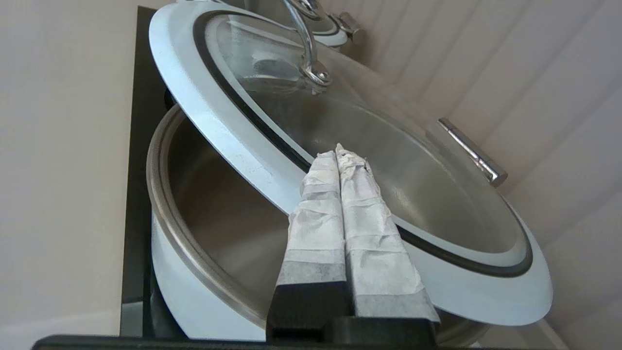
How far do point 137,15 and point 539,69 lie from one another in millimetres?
735

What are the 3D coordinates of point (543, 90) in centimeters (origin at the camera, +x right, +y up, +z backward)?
(24.9, 9.3, -33.4)

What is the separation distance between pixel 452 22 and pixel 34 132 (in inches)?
21.07

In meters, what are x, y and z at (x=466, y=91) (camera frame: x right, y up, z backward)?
(0.207, 0.114, -0.417)

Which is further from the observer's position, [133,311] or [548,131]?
[548,131]

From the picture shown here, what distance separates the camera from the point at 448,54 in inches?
17.29

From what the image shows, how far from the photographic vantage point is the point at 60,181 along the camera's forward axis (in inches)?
12.01

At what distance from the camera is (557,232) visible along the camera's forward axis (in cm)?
32.5

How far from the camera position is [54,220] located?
274 mm

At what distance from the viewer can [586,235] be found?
304mm

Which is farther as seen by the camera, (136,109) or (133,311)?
(136,109)

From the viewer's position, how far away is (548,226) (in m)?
0.333

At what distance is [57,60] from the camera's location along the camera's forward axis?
45.6 cm

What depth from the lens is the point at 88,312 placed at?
0.232 meters

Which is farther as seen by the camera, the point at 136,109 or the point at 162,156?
the point at 136,109

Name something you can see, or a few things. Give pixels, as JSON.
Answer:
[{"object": "pot", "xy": [168, 253]}]

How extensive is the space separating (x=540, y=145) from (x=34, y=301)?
1.587 ft

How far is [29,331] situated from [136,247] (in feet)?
0.281
